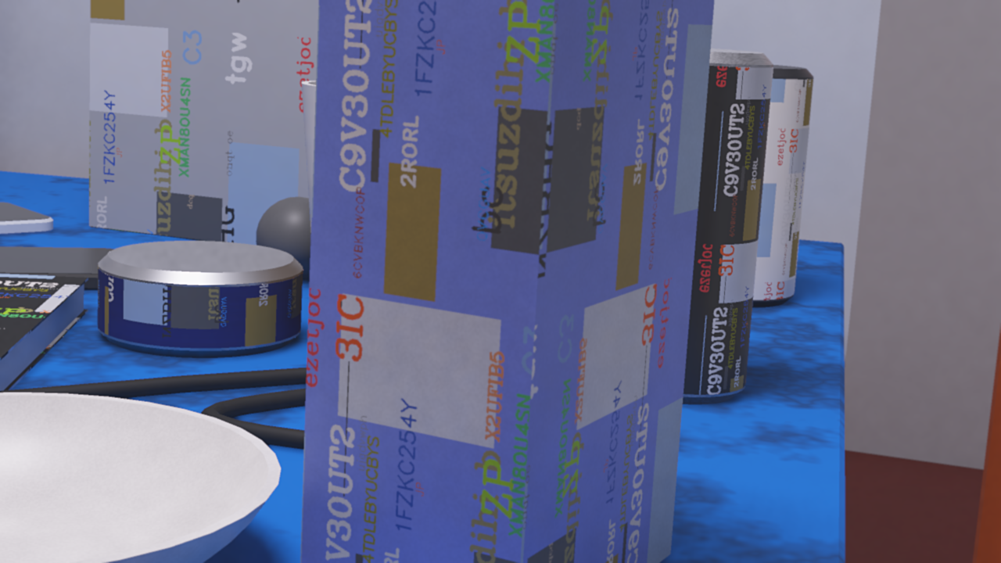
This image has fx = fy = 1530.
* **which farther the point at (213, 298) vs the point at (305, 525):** The point at (213, 298).
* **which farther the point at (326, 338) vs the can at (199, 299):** The can at (199, 299).
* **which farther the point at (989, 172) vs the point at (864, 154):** The point at (989, 172).
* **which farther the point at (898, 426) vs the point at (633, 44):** The point at (898, 426).
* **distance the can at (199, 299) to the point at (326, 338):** 26.4cm.
